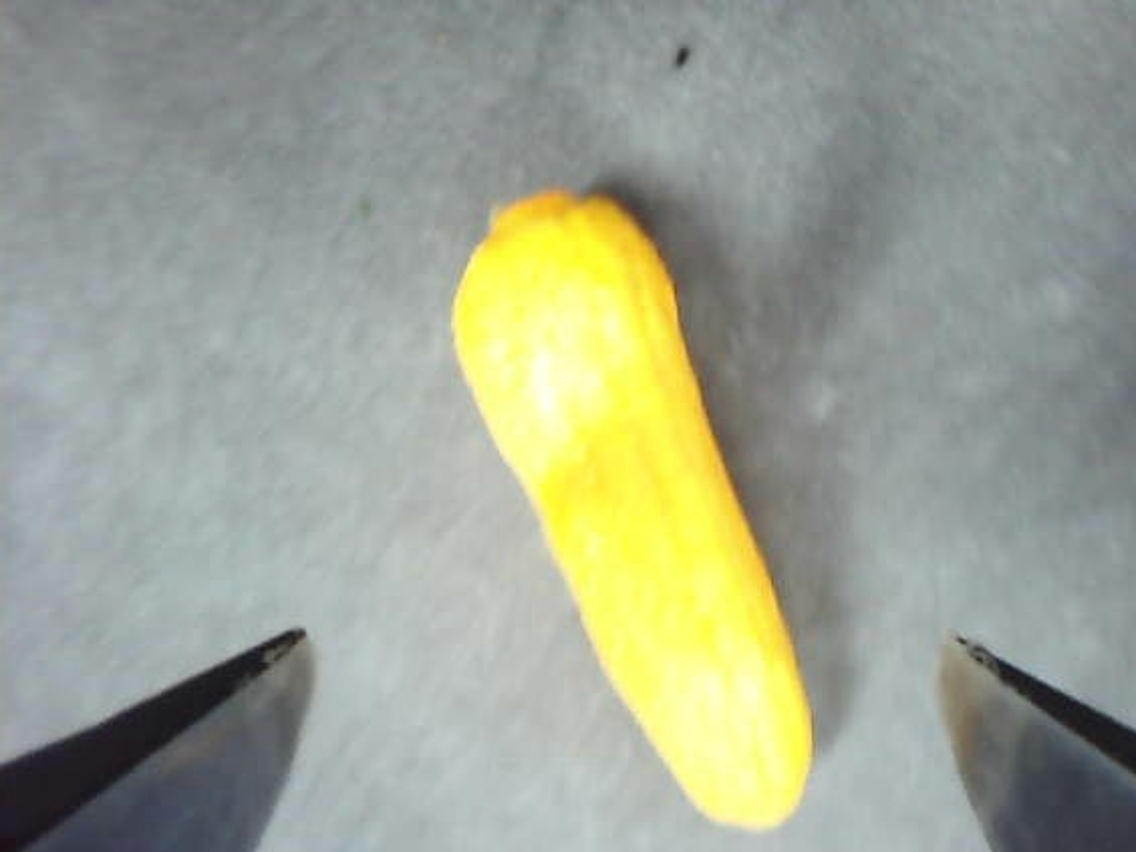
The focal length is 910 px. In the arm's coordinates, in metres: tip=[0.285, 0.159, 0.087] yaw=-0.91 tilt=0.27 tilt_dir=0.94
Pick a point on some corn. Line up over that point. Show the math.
Corn: pixel (629, 524)
Going straight down, the gripper lands at: (658, 591)
Gap right in the picture ≈ -0.005 m
Gap up in the picture ≈ 0.013 m
Picture right, in the arm's axes = (cos(yaw), sin(yaw)) = (cos(-0.91), sin(-0.91)) = (0.614, -0.790)
Picture up, in the arm's axes = (-sin(yaw), cos(yaw)) = (0.790, 0.614)
Move = gap right × picture right + gap up × picture up = -0.005 × (0.614, -0.790) + 0.013 × (0.790, 0.614) = (0.007, 0.012) m
Target = tip + move = (0.285, 0.159) + (0.007, 0.012) = (0.292, 0.171) m
Distance to move = √(0.007² + 0.012²) = 0.014 m
Already lined up (within 0.02 m)? 0.014 < 0.02, so yes
